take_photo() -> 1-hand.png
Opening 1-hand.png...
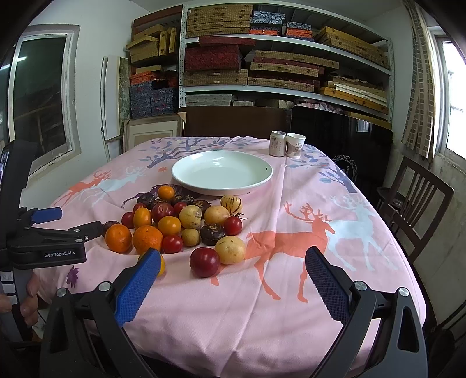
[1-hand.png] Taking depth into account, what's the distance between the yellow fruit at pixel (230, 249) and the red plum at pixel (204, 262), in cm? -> About 4.0 cm.
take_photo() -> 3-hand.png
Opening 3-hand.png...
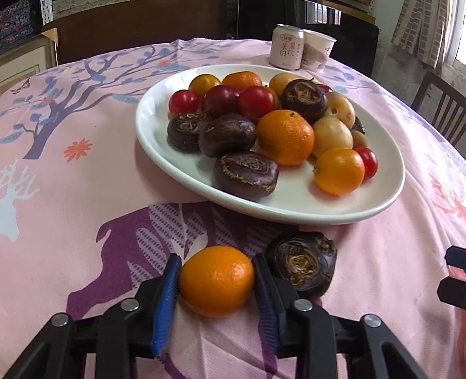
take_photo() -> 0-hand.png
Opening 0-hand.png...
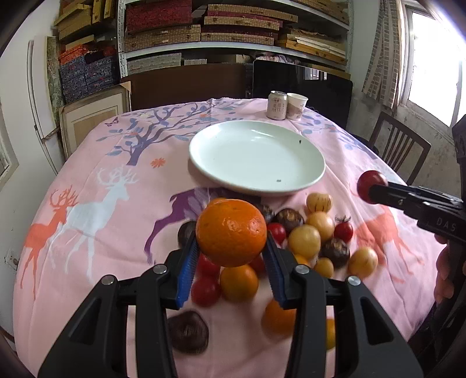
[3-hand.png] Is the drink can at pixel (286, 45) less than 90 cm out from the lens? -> Yep.
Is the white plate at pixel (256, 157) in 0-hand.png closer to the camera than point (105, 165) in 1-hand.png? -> Yep.
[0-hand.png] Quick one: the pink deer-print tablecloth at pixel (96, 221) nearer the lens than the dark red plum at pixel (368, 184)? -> Nope.
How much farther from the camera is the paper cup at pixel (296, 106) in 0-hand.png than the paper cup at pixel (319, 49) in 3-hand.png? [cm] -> 11.2 cm.
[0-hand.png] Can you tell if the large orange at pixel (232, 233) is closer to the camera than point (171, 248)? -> Yep.
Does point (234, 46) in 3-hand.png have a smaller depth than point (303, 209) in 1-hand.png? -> Nope.
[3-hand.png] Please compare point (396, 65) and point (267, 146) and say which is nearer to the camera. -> Point (267, 146).
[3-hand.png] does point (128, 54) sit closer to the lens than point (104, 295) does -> Nope.
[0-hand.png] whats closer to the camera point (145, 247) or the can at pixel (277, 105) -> Point (145, 247).
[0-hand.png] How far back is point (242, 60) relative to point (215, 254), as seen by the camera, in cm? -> About 99.5 cm.
